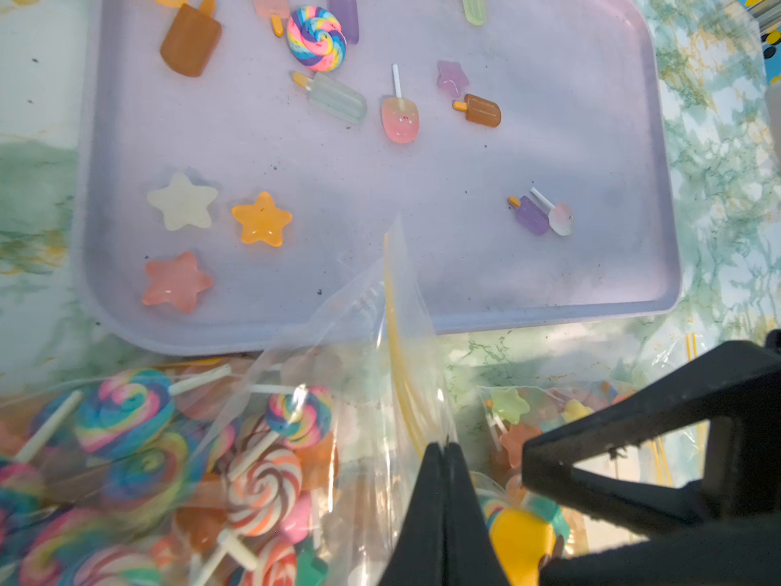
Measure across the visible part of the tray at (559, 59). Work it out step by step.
Physical size ~ 39.4 cm
Edges: (79, 177), (668, 177)
Size in the image = 668 - 79 = 589 px
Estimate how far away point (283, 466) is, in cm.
12.7
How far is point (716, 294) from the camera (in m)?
0.35
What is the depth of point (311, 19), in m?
0.16
